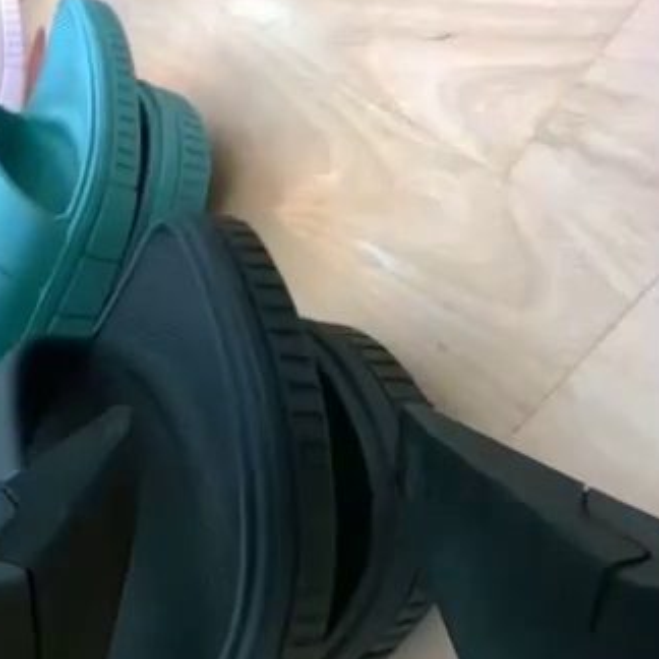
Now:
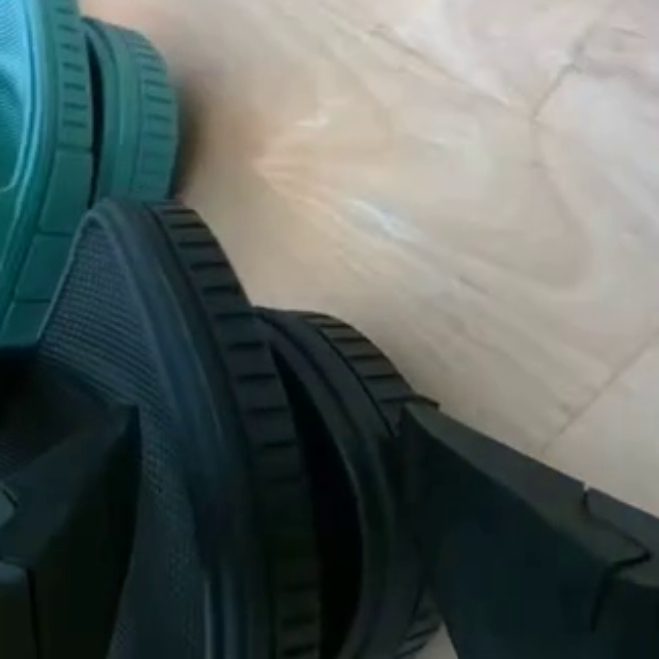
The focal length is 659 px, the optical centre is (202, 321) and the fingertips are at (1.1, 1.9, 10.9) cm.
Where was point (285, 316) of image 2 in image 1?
[319, 326]
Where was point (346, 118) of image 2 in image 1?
[355, 175]
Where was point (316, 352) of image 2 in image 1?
[344, 357]
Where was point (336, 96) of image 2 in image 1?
[347, 156]
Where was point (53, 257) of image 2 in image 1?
[96, 278]
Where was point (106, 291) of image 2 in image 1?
[170, 287]
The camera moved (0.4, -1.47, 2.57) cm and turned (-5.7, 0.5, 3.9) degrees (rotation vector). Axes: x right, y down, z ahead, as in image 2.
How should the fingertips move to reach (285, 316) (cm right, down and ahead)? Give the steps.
Match in image 1: (319, 326)
Lens distortion: small
Corrected for the turn = (319, 326) rotated by (5.7, -0.5, -3.9) degrees = (311, 253)
Disparity in y = 253 - 316 = -63 px
Pixels from centre = 253 - 321 = -68 px
Depth = (focal length × move down - pixels from centre × move ahead) / disparity = (659 × (-1.47) - (-68) × 2.57) / (-63) = (-968.73 - (-174.76)) / (-63) = -793.97 / (-63) = 12.6 cm
Right of the camera = (x - centre x) × depth / focal length = (285 - 202) × 12.6 / 659 = 1.6 cm
Down from the camera = (y - centre y) × depth / focal length = (316 - 321) × 12.6 / 659 = -0.1 cm
Offset = (right, down, depth) - fingertips = (1.6, -0.1, 12.6) - (1.1, 1.9, 10.9) = (0.5, -2.0, 1.7) cm
Between the fingers? no
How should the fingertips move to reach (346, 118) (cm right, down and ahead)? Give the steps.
Match in image 1: (355, 175)
Lens distortion: small
Corrected for the turn = (355, 175) rotated by (5.7, -0.5, -3.9) degrees = (340, 95)
Disparity in y = 95 - 118 = -23 px
Pixels from centre = 95 - 321 = -226 px
Depth = (focal length × move down - pixels from centre × move ahead) / disparity = (659 × (-1.47) - (-226) × 2.57) / (-23) = (-968.73 - (-580.82)) / (-23) = -387.91 / (-23) = 16.9 cm
Right of the camera = (x - centre x) × depth / focal length = (346 - 202) × 16.9 / 659 = 3.7 cm
Down from the camera = (y - centre y) × depth / focal length = (118 - 321) × 16.9 / 659 = -5.2 cm
Offset = (right, down, depth) - fingertips = (3.7, -5.2, 16.9) - (1.1, 1.9, 10.9) = (2.6, -7.1, 6.0) cm
Between the fingers? no
